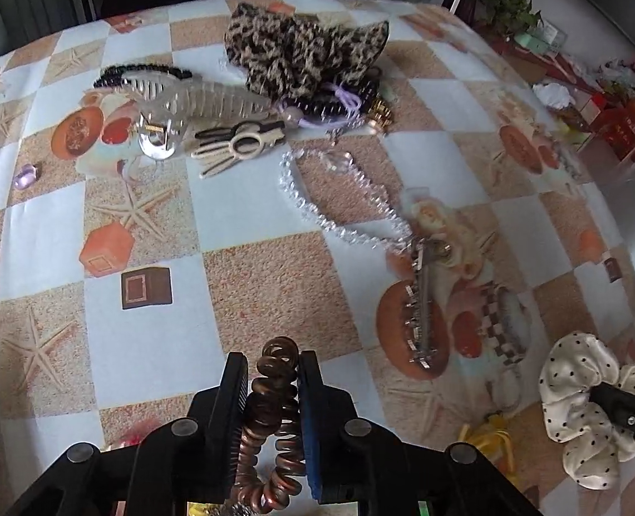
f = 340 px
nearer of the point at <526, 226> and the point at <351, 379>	The point at <351, 379>.
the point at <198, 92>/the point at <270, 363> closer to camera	The point at <270, 363>.
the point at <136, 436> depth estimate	12.1 cm.
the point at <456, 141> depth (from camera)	24.2 cm.
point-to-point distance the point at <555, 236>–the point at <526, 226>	3.3 cm.
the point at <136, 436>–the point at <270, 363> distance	7.8 cm.
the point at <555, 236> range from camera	22.4 cm.
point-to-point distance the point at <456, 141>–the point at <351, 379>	19.5 cm.
